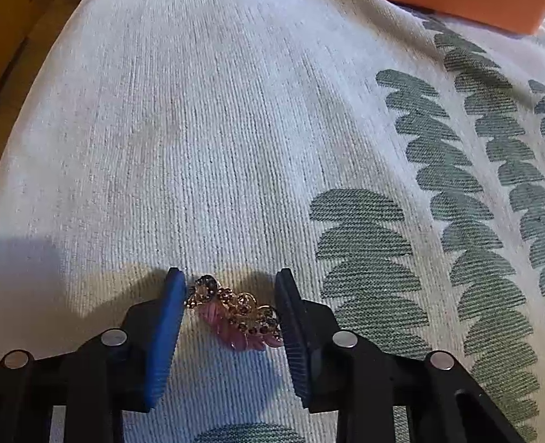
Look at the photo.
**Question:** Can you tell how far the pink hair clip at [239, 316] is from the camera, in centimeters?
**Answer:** 12

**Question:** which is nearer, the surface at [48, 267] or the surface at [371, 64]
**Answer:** surface at [48, 267]

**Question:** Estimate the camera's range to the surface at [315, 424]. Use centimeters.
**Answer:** 11

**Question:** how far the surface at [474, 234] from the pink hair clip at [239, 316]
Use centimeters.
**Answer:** 12

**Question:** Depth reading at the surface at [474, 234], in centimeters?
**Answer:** 14

